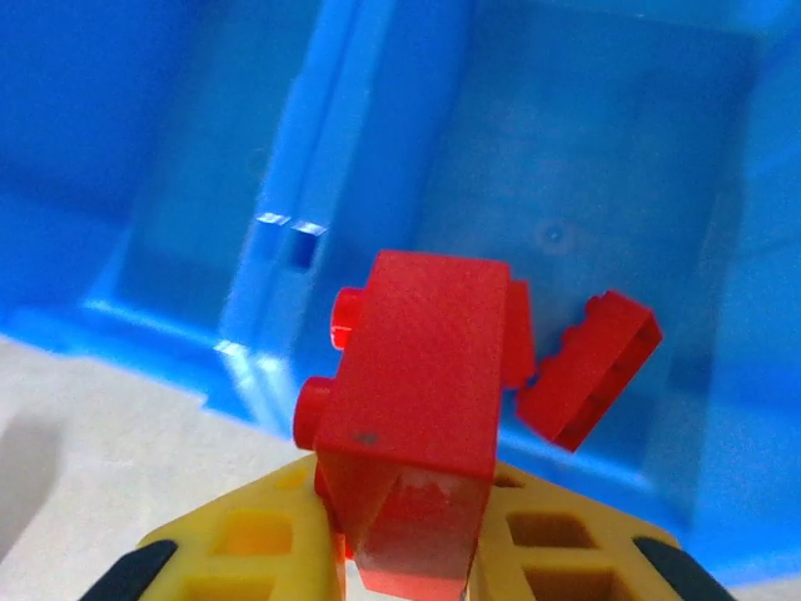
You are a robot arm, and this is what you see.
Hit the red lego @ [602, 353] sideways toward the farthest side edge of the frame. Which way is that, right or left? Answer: left
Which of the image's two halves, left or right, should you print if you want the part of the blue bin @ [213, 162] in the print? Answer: left
